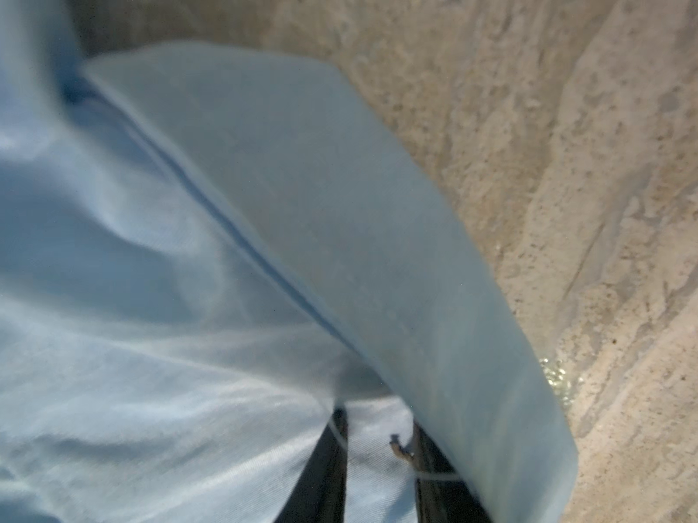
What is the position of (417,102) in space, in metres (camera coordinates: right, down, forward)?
(0.015, -0.032, 0.061)

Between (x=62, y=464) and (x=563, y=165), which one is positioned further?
(x=62, y=464)

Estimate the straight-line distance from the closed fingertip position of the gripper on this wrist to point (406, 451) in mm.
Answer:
14

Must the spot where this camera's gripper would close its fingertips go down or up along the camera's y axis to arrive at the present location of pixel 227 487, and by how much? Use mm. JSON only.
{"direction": "down", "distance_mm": 22}

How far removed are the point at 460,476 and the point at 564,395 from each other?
0.155 ft

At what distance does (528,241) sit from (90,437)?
132mm

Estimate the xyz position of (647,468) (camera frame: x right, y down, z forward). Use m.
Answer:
(0.108, 0.070, 0.095)

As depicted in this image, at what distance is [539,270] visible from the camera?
72 mm

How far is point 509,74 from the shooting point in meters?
0.057

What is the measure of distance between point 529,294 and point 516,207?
0.024 meters

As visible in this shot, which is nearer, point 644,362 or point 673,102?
point 673,102

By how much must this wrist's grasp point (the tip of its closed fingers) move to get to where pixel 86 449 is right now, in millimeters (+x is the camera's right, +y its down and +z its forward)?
(-86, 2, 1)

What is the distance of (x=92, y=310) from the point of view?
0.078 meters

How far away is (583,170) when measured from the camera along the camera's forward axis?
0.205ft

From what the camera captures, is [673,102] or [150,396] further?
[150,396]

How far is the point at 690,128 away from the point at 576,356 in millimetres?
60

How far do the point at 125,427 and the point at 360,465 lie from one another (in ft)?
0.235

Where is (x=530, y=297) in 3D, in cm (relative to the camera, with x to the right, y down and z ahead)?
(5.0, 0.9, 7.5)

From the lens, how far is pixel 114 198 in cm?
6.9

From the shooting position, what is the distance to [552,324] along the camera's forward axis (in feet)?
0.254

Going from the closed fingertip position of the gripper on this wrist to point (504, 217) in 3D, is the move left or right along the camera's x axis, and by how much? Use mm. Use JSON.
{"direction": "right", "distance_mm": 29}

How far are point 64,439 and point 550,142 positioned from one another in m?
0.150

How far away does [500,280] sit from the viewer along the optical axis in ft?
0.243

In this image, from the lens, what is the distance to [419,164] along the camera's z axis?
0.216 ft

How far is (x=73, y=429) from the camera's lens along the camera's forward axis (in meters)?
0.093
